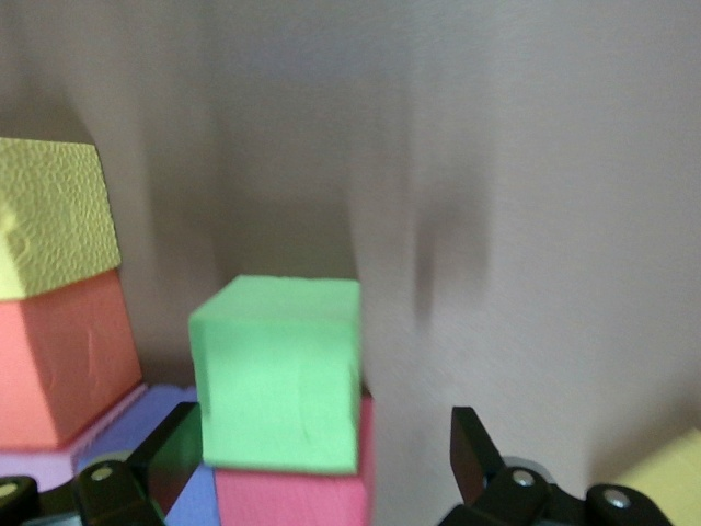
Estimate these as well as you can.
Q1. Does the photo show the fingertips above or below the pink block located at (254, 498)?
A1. above

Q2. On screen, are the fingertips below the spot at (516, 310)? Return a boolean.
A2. true

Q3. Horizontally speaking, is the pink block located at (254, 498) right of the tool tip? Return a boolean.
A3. false

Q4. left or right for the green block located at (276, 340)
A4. left

